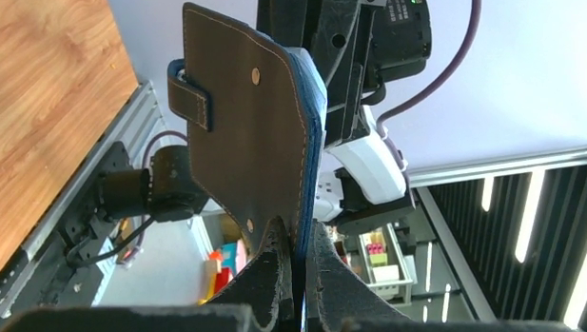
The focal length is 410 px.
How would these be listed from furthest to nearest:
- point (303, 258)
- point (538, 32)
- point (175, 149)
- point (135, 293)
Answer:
point (538, 32) → point (135, 293) → point (175, 149) → point (303, 258)

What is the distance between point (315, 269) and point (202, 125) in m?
0.097

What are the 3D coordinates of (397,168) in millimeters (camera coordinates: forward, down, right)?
(530, 4, 134)

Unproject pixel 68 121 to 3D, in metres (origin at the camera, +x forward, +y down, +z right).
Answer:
(0.499, -0.053, -0.270)

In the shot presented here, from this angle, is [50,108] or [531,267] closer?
[50,108]

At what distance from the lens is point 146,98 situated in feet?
2.494

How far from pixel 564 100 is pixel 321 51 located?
790mm

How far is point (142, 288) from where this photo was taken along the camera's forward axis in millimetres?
623

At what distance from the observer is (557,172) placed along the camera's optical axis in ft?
9.842

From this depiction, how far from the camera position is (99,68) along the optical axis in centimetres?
59.5

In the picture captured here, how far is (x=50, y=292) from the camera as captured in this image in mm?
420

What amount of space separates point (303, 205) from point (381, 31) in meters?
0.245

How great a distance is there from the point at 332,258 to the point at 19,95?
17.19 inches

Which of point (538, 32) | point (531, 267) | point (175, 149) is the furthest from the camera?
point (531, 267)

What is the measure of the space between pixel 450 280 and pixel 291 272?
15.325 feet

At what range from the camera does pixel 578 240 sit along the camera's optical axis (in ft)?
9.311

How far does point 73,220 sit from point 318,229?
42.9cm

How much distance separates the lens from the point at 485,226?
4.124 meters

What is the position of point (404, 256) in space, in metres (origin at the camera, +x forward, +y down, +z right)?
(4.554, 1.015, 1.251)

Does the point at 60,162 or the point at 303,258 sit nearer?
the point at 303,258

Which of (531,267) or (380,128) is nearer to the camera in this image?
(380,128)

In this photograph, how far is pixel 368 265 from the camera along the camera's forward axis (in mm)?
4543

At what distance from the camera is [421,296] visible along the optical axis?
4.373 meters
